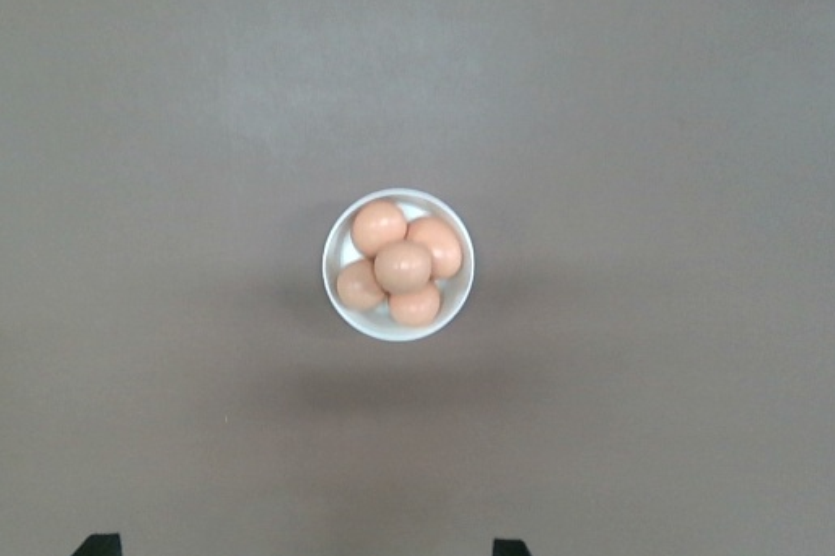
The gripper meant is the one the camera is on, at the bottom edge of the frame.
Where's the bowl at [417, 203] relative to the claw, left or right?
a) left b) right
b
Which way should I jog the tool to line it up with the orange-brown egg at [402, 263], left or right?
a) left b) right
b
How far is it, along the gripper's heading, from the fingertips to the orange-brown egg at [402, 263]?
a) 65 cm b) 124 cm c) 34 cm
c
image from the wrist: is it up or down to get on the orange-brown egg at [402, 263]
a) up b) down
a
